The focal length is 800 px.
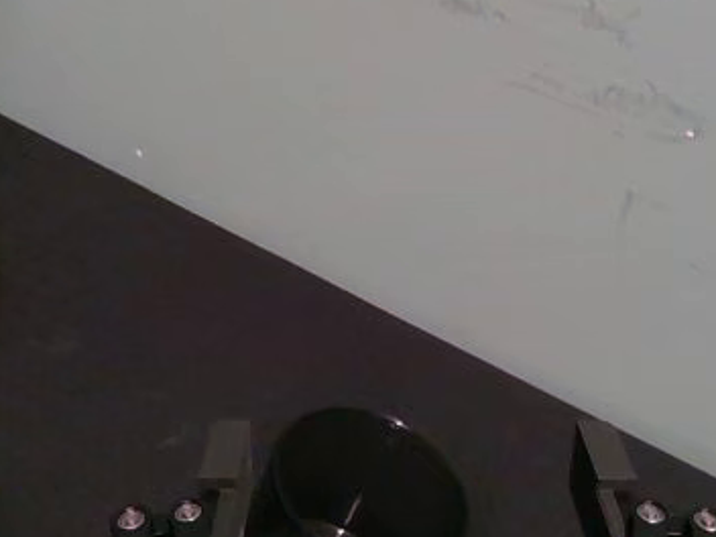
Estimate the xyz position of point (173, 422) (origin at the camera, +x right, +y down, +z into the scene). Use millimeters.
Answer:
(-74, 62, 334)

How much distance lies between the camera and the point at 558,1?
0.37 metres

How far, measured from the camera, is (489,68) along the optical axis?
39.4 cm

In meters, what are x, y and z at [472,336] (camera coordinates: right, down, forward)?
(0.066, 0.038, 0.460)

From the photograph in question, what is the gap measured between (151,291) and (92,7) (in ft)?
0.58

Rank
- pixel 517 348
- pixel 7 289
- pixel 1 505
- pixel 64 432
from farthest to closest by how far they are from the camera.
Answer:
pixel 517 348 > pixel 7 289 > pixel 64 432 > pixel 1 505

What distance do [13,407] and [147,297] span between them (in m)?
0.10

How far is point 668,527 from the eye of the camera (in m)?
0.15

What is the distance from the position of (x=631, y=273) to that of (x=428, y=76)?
0.15m

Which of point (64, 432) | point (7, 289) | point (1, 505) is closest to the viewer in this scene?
point (1, 505)

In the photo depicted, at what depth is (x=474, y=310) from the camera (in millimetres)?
453

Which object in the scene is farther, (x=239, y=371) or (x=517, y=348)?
(x=517, y=348)

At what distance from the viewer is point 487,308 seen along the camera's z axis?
0.45 metres

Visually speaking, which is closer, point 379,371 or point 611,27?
point 611,27

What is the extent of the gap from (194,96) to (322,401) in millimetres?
194

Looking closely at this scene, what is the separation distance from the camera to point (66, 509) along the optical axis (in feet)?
0.93

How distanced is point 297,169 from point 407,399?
0.14m

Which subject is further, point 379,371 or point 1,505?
point 379,371

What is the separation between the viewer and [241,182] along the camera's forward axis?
1.533ft

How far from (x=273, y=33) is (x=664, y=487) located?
31.3cm

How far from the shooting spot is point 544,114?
39.5 cm

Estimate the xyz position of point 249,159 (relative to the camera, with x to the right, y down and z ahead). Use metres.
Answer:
(-0.062, -0.063, 0.460)

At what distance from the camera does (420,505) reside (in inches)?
11.72
